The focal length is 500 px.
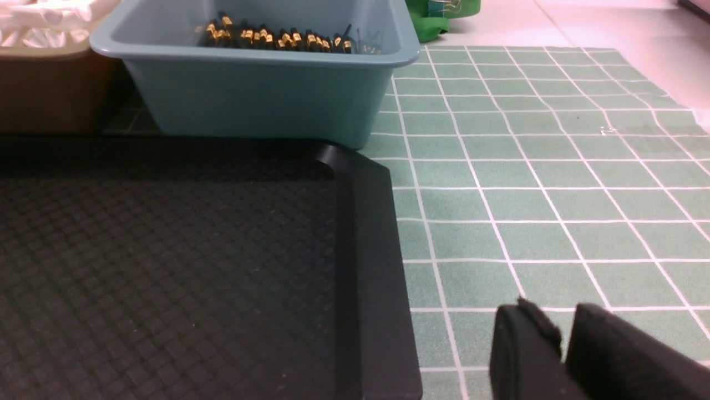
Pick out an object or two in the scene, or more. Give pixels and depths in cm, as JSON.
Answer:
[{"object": "blue table", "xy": [526, 183], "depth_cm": 38.8}]

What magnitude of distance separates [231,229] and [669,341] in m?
0.27

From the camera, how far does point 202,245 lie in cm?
32.0

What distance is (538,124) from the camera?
1.524ft

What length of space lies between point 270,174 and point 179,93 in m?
0.09

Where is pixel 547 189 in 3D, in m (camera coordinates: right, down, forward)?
(0.138, -0.015, 0.382)

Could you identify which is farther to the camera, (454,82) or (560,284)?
(454,82)

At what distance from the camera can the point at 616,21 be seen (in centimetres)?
70.1

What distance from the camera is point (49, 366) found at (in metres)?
0.25

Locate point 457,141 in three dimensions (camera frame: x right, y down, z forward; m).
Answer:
(0.080, -0.058, 0.436)

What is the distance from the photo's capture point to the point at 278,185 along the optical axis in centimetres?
37.2

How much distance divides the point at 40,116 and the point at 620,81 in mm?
548

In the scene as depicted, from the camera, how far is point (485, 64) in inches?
22.43

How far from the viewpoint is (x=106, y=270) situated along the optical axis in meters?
0.30

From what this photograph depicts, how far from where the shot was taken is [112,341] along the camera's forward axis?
0.857 feet

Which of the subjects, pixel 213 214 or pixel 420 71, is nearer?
pixel 213 214

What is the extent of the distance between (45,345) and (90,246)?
74mm

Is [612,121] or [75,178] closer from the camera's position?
[75,178]
